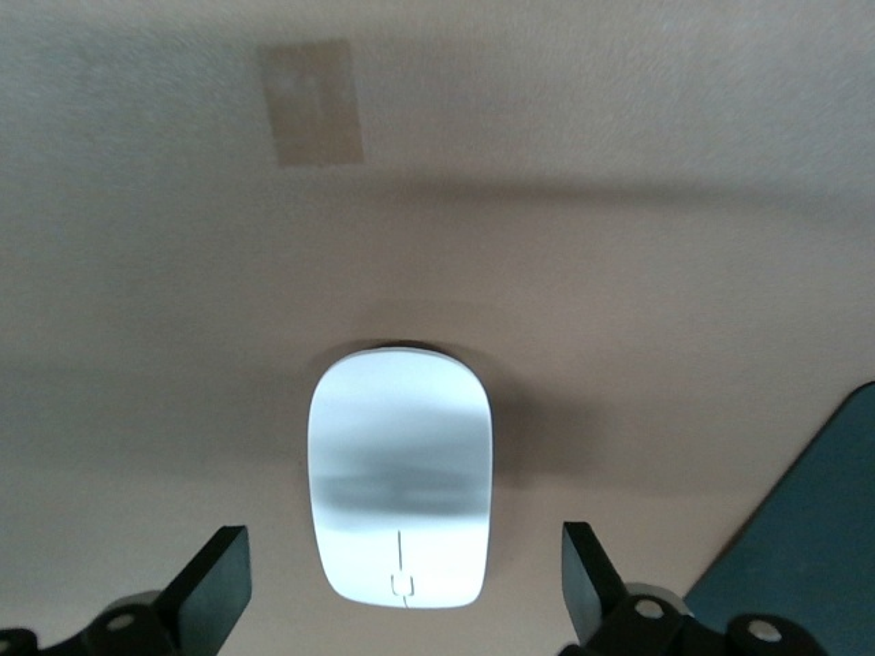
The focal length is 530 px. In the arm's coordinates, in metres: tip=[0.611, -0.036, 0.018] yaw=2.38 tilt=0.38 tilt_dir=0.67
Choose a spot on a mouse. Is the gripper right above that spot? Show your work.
Mouse: at (399, 429)
Going straight down, the gripper lands at: (411, 509)
Gap right in the picture ≈ -0.003 m
Gap up in the picture ≈ 0.029 m
Picture right, in the arm's axes = (cos(yaw), sin(yaw)) = (cos(2.38), sin(2.38)) = (-0.724, 0.690)
Picture up, in the arm's axes = (-sin(yaw), cos(yaw)) = (-0.690, -0.724)
Move = gap right × picture right + gap up × picture up = -0.003 × (-0.724, 0.690) + 0.029 × (-0.690, -0.724) = (-0.018, -0.023) m
Goal = tip + move = (0.611, -0.036) + (-0.018, -0.023) = (0.593, -0.059) m
Distance to move = √((-0.018)² + (-0.023)²) = 0.029 m
Lined up (within 0.02 m)? 0.029 ≥ 0.02, so no
